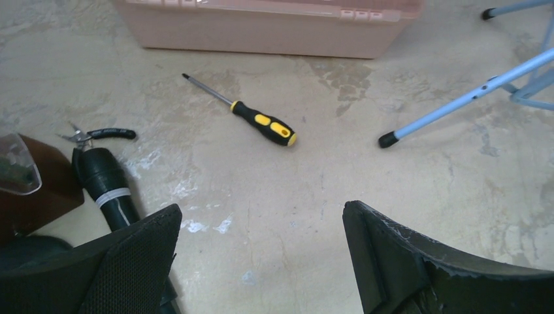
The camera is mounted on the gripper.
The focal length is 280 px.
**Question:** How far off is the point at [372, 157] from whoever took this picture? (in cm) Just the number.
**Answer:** 41.6

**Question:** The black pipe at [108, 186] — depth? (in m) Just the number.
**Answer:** 0.321

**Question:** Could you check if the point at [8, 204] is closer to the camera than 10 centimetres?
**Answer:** No.

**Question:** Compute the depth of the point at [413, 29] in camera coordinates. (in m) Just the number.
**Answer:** 0.525

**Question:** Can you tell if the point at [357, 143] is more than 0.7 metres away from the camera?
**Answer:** No.

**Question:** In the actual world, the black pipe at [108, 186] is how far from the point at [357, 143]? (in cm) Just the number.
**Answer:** 33.4

